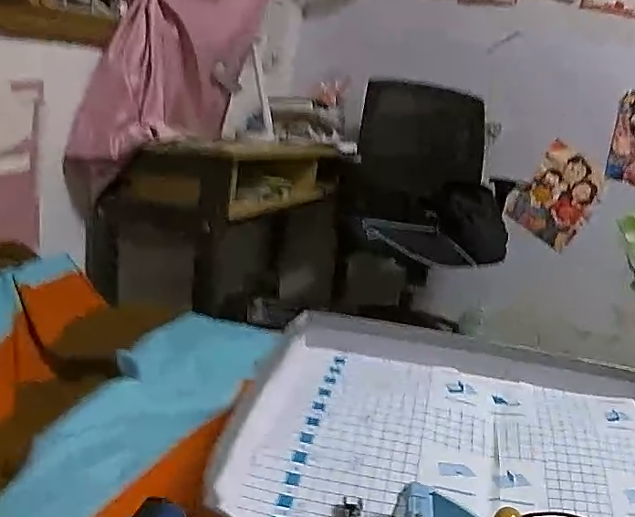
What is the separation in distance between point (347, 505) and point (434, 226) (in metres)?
1.414

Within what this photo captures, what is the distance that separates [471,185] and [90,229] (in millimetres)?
1104

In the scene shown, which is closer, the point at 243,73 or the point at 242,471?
the point at 242,471

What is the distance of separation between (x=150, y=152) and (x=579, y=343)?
1715 mm

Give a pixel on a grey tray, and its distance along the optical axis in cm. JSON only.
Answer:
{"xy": [251, 428], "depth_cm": 38.2}

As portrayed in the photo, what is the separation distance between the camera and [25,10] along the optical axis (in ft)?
3.021

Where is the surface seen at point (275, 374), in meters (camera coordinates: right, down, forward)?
(-0.035, 0.090, 0.439)

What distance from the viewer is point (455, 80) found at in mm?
2029

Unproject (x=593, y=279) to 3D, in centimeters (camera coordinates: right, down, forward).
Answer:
(104.4, 6.2, 195.9)

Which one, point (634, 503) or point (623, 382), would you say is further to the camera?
point (623, 382)

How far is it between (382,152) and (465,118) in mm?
351

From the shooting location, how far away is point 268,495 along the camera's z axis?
1.115 feet

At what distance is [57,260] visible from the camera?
39.27 inches

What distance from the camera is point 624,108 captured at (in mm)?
1821

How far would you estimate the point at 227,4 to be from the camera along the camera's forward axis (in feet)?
5.036

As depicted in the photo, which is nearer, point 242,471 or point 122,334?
point 242,471

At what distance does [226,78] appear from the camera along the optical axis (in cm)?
161.4

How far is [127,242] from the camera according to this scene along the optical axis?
129.2 cm
